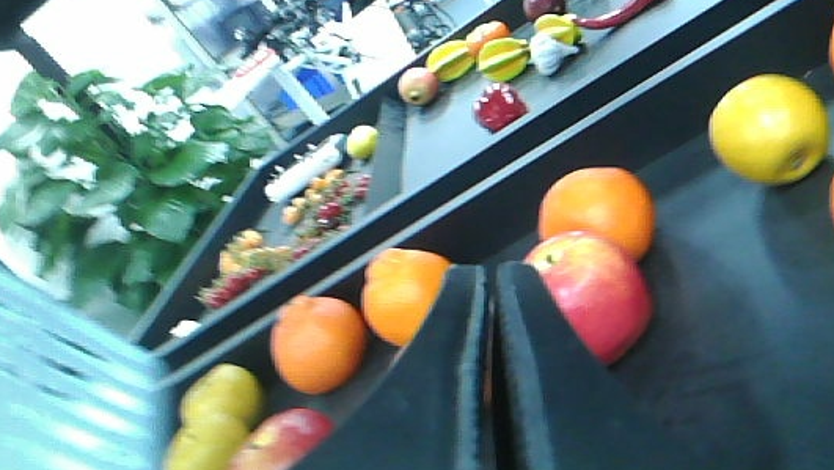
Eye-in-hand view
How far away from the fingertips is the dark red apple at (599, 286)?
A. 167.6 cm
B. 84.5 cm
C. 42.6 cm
C
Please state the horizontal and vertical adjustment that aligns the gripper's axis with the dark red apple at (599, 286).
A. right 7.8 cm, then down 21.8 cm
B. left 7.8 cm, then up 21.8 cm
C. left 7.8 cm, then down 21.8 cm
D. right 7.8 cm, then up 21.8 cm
A
